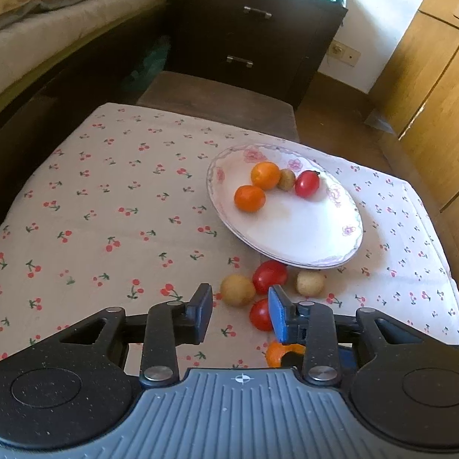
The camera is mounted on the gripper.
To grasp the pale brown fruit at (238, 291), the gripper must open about 29 millimeters.
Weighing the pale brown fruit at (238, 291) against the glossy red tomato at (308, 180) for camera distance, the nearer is the pale brown fruit.
